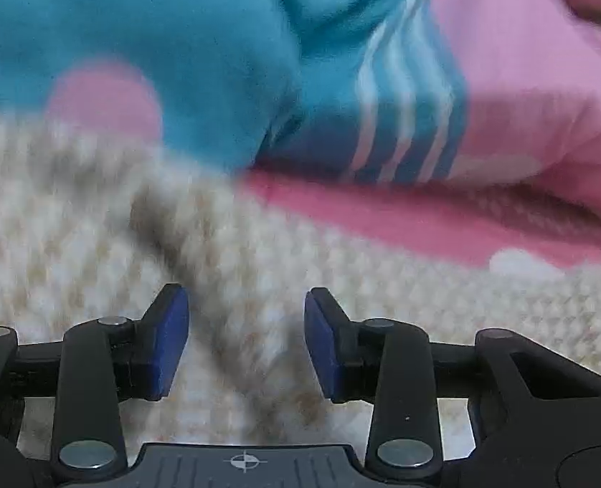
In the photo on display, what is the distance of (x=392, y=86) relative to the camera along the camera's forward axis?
1.065 ft

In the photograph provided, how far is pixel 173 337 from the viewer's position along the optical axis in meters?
0.12

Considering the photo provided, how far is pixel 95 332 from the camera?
0.10m

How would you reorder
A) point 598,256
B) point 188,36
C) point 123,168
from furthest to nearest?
point 598,256, point 188,36, point 123,168

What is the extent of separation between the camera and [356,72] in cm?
32.6

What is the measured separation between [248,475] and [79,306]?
0.334ft

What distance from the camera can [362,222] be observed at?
12.56 inches

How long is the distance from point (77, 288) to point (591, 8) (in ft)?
2.38

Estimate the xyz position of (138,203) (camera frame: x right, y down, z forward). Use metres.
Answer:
(-0.059, -0.014, 0.190)

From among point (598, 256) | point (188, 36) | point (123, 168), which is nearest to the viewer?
point (123, 168)

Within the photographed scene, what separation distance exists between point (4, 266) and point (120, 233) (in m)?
0.04

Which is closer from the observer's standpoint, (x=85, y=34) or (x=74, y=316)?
(x=74, y=316)

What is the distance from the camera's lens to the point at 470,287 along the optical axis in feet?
0.79

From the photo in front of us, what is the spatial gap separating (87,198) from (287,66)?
0.15 metres

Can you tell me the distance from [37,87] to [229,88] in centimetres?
9.9

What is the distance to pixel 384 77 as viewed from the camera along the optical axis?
32.7cm

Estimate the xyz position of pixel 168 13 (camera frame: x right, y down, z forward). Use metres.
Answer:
(-0.065, -0.114, 0.245)

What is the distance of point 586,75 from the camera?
1.242ft

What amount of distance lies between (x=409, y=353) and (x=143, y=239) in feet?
0.37

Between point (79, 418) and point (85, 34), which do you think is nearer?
point (79, 418)

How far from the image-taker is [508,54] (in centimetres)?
35.7

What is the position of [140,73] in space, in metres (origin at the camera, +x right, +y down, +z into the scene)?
(-0.077, -0.083, 0.245)

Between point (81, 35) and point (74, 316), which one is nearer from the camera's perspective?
point (74, 316)
